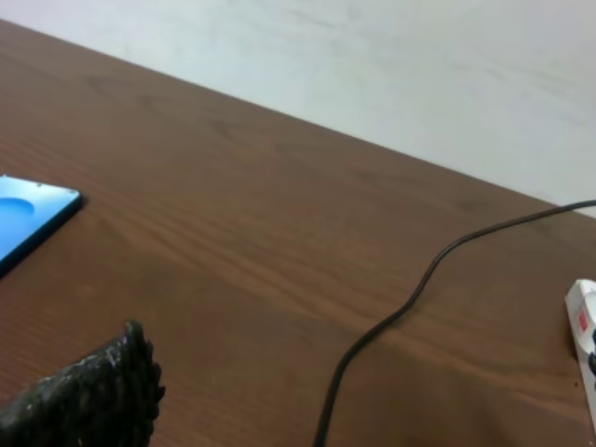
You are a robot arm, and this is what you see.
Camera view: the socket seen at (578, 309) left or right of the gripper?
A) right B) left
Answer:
A
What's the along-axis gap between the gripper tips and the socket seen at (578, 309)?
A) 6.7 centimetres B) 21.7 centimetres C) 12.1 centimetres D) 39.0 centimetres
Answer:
B
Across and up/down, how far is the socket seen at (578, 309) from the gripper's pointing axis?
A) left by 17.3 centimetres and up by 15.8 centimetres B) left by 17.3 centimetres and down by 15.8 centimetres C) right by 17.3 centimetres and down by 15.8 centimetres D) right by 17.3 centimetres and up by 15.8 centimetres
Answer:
C
